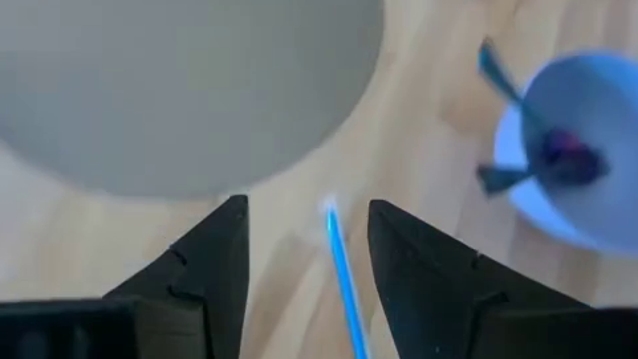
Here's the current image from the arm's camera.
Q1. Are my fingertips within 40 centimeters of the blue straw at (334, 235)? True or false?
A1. true

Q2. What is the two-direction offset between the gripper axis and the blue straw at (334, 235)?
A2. 3.4 centimeters to the right, 12.5 centimeters down

